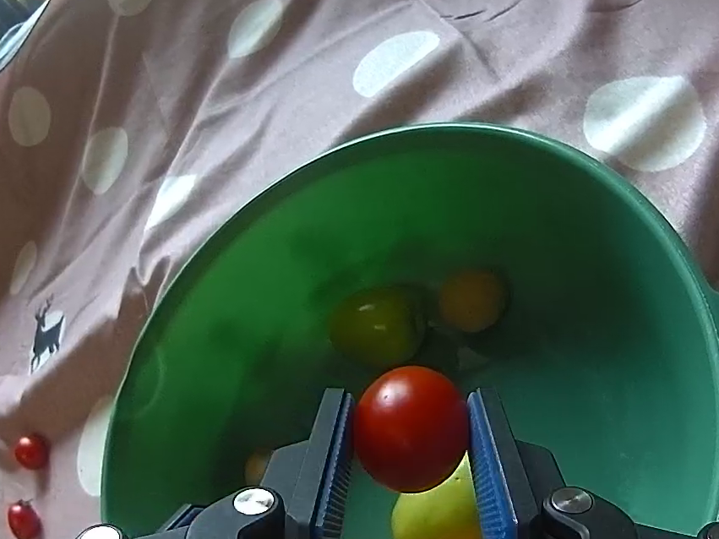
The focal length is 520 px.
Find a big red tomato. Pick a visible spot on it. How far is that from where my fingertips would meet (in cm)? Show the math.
Where the fingertips would meet: pixel (416, 413), depth ≈ 12.9 cm
Big red tomato: pixel (411, 427), depth ≈ 10.9 cm
Ahead = object depth - fingertip depth = 10.9 - 12.9 = -2.0 cm
Right of the fingertips ≈ -0.1 cm
Down from the fingertips ≈ -0.2 cm
Total distance = √(ahead² + right² + down²) = √((-2.0)² + (-0.1)² + (-0.2)²) = 2.0 cm
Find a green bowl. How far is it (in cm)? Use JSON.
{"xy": [617, 362], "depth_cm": 16.2}
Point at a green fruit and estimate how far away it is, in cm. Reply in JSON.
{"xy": [378, 329], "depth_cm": 20.3}
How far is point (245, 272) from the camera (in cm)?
20.8
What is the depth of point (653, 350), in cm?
14.2
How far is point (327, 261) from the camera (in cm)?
22.2
